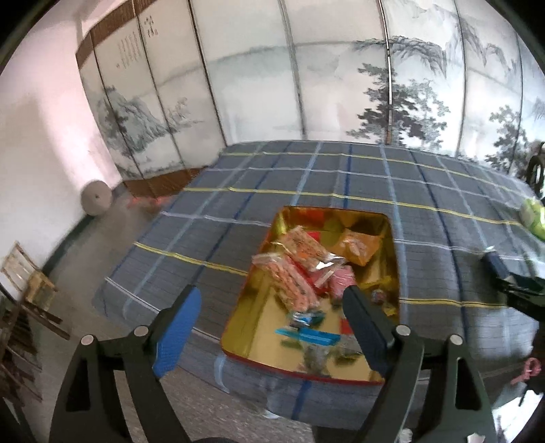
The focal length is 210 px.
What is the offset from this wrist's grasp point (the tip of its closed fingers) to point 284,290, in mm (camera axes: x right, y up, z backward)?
(15, -33, -104)

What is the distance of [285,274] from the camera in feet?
0.820

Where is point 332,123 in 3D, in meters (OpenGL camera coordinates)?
(0.337, 0.593, -1.013)

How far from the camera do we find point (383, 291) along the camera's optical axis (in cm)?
21.8

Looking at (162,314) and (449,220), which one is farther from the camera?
(449,220)

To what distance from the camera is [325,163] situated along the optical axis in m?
0.534

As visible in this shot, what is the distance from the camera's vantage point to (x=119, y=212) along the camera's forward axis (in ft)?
6.579

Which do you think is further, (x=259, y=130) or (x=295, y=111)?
(x=259, y=130)

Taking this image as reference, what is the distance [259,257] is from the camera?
0.259m

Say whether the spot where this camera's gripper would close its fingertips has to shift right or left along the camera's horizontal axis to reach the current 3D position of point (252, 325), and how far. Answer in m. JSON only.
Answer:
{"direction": "left", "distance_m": 0.023}

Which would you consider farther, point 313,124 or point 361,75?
point 313,124

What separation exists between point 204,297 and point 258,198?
0.247m

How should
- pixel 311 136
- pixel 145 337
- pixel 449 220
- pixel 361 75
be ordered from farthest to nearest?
pixel 311 136, pixel 361 75, pixel 449 220, pixel 145 337

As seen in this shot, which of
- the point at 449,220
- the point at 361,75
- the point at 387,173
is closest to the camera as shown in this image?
the point at 449,220

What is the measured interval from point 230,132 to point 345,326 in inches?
50.26

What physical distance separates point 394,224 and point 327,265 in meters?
0.175

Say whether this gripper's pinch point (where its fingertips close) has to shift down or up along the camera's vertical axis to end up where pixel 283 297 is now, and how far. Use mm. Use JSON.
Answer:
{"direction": "down", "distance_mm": 41}

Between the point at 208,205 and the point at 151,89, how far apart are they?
4.429 feet

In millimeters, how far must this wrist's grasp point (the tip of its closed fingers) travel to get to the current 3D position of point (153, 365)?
88

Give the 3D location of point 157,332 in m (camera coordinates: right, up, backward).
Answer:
(-0.045, -0.040, -0.067)

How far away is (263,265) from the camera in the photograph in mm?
253

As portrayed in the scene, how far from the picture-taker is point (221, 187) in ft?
1.717

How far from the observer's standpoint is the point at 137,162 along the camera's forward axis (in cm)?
154.7

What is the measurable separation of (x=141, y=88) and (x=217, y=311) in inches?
65.77

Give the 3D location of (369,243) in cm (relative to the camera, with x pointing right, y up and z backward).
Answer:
(14.0, -1.7, -27.6)

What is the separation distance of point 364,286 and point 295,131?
109.4 centimetres

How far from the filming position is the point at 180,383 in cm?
67.6
